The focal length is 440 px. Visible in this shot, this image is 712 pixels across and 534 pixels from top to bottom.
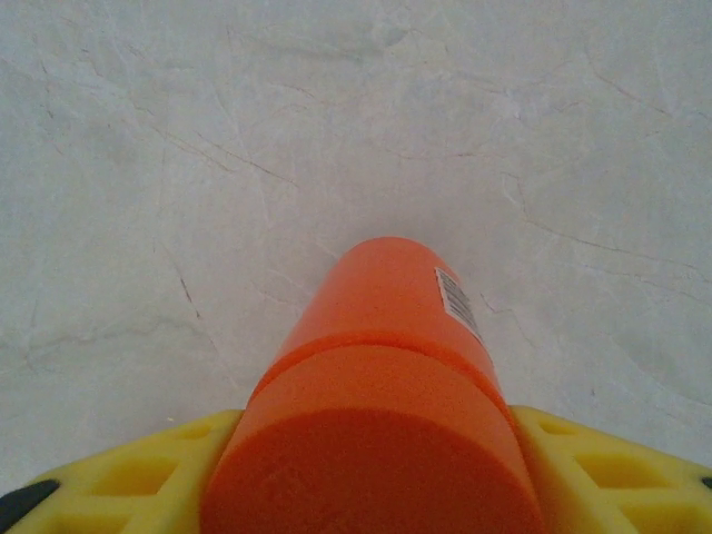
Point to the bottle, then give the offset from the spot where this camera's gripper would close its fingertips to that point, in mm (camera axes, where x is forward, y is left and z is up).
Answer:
(389,323), offset (-11, -6, 25)

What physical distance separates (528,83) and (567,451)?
0.161m

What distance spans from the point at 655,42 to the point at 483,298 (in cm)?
13.3

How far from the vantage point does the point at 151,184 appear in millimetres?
177

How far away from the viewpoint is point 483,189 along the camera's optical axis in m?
0.180

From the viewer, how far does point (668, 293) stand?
7.11 inches

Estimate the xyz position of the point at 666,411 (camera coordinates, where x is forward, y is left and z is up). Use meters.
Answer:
(0.179, -0.130, -0.059)

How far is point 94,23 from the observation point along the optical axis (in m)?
0.179

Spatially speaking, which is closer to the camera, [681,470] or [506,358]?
[681,470]

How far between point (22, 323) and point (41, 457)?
0.054 meters

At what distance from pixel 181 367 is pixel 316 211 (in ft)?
0.271

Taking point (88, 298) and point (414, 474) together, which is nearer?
point (414, 474)

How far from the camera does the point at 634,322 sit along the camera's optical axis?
180mm

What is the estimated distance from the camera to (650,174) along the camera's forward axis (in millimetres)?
182

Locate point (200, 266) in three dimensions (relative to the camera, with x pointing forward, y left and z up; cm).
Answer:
(17.6, 6.1, 0.1)

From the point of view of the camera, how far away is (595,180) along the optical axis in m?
0.182

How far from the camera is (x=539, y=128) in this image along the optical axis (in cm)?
18.2
